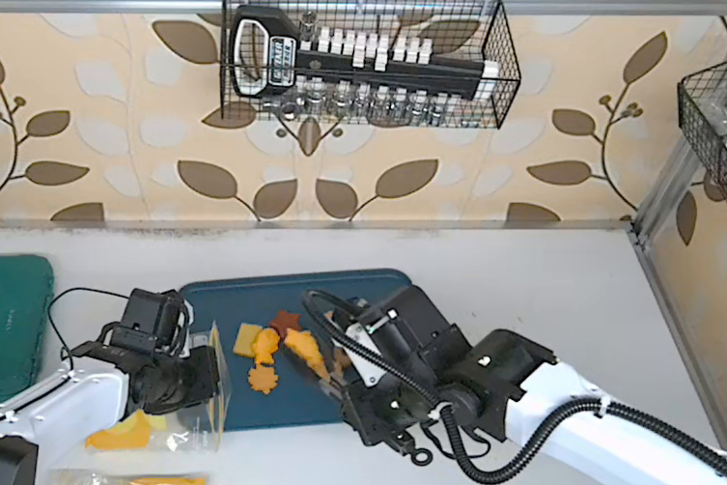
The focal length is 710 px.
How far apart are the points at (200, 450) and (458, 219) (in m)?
0.64
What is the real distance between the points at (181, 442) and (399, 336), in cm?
39.1
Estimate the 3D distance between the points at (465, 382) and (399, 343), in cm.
8.5
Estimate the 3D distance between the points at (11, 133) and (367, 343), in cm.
74.9
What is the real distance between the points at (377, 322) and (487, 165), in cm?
63.7
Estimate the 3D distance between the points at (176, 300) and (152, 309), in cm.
3.5
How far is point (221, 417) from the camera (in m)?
0.93
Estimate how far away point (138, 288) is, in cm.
76.1
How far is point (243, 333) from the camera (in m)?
1.08
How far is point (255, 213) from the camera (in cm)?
125.8
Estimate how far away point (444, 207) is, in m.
1.24
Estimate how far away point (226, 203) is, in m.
1.23
